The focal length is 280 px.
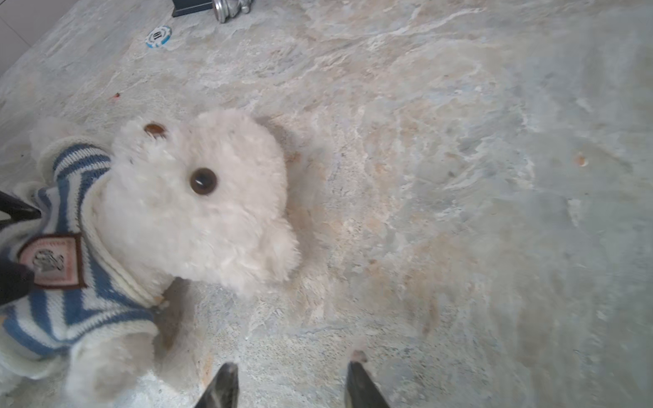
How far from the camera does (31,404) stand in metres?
0.190

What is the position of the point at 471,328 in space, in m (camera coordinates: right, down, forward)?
(0.092, 0.077, 0.196)

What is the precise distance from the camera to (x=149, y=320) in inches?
6.62

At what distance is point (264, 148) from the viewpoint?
7.35 inches

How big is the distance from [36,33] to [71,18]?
111mm

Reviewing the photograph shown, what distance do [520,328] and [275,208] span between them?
17.1 cm

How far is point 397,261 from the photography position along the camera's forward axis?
218mm

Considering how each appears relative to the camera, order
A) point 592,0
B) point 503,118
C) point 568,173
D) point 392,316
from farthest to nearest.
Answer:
1. point 592,0
2. point 503,118
3. point 568,173
4. point 392,316

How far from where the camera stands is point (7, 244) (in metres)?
0.150

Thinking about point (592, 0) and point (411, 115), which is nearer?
point (411, 115)

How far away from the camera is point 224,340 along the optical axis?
0.202 meters

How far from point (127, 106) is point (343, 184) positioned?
30.0 cm

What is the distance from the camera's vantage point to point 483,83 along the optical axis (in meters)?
0.283

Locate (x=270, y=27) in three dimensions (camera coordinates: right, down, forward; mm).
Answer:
(-75, -210, 362)

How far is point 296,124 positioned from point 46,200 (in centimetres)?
21.3

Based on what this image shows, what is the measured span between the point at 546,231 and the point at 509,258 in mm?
32

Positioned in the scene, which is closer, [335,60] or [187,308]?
[187,308]

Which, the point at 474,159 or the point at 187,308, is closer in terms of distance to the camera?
the point at 187,308

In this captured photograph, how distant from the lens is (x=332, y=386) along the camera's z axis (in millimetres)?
185

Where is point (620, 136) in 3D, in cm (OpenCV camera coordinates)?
(21.3, -4.6, 24.7)

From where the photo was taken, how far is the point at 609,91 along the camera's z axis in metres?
0.265

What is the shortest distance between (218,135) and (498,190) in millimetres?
210

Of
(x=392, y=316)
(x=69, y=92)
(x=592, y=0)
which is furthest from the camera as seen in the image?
(x=69, y=92)
